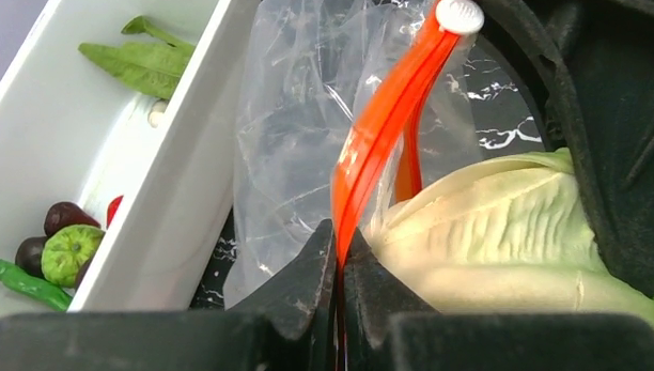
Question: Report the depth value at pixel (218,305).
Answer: Approximately 48.0 centimeters.

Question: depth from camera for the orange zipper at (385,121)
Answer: Approximately 14.0 centimeters.

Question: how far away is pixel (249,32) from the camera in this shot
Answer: Approximately 46.3 centimeters.

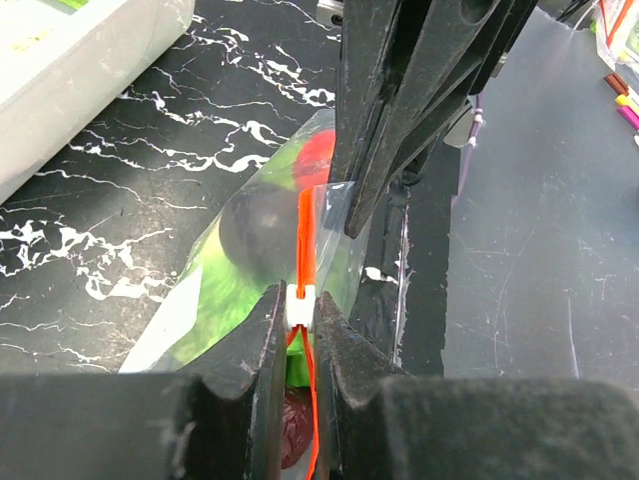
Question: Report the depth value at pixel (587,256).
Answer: Approximately 54.0 centimeters.

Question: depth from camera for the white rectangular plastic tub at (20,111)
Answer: Approximately 28.9 centimeters.

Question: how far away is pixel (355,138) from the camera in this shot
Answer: Approximately 14.1 centimeters.

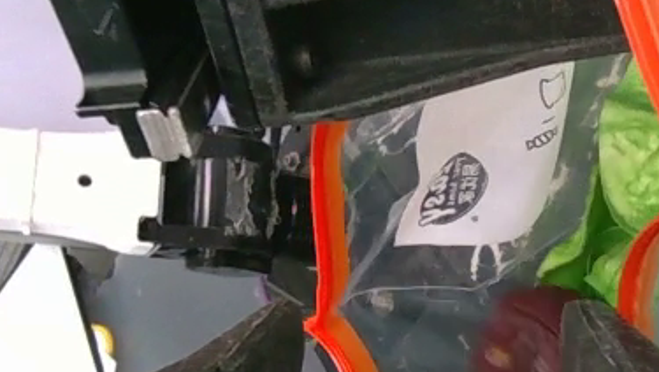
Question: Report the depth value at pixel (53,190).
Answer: Approximately 41.8 centimeters.

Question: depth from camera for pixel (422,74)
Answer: Approximately 14.2 centimeters.

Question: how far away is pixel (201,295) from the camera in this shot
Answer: Approximately 67.8 centimeters.

